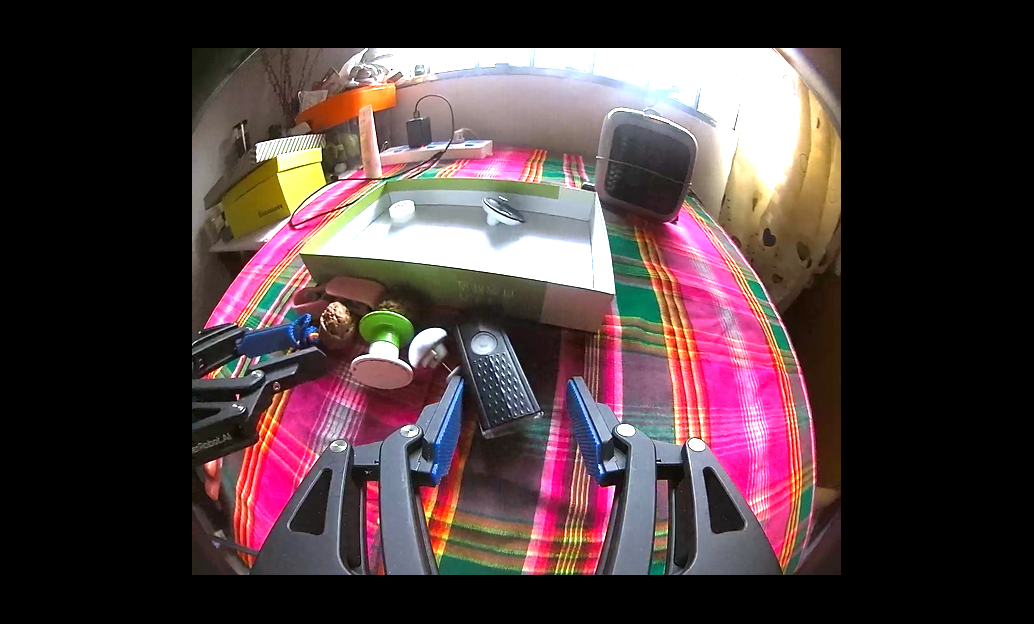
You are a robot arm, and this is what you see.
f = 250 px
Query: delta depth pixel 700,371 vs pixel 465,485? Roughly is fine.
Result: 4 cm
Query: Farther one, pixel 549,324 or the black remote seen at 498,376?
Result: pixel 549,324
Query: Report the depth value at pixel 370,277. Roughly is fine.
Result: 15 cm
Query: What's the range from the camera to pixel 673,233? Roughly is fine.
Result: 25 cm
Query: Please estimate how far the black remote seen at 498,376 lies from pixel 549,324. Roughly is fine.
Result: 5 cm
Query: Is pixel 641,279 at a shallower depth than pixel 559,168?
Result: yes
